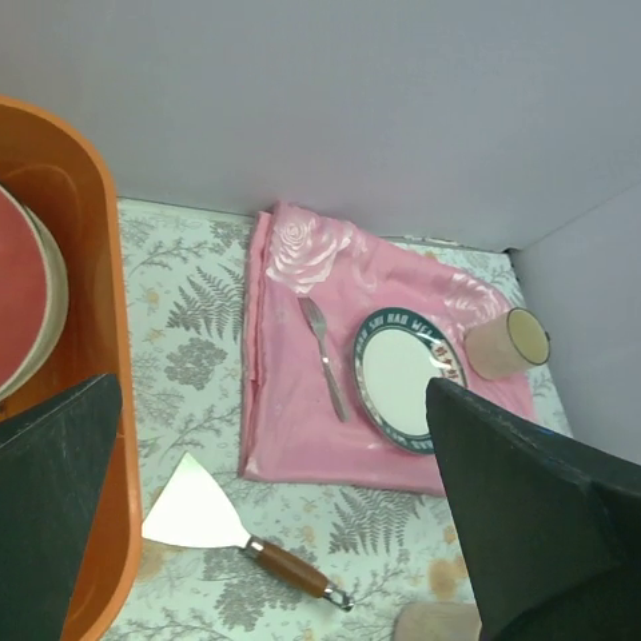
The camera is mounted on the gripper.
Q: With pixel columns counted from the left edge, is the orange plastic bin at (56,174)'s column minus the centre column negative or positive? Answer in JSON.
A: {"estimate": "negative"}
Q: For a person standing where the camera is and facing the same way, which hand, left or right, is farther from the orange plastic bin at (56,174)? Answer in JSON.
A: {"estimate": "right"}
